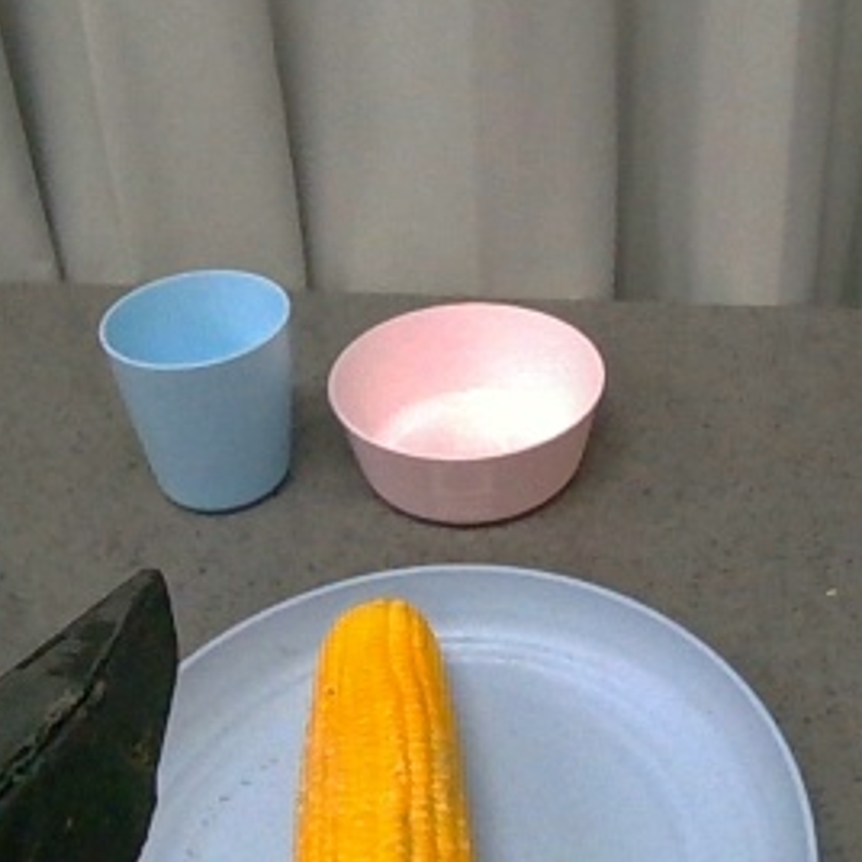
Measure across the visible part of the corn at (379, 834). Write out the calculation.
Real size ≈ 4.8 cm
Opposite edges: (297, 834), (467, 834)
Size in pixels = 467 - 297 = 170 px
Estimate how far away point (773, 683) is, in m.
0.47
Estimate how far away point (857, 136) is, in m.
0.69
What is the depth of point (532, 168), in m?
0.67
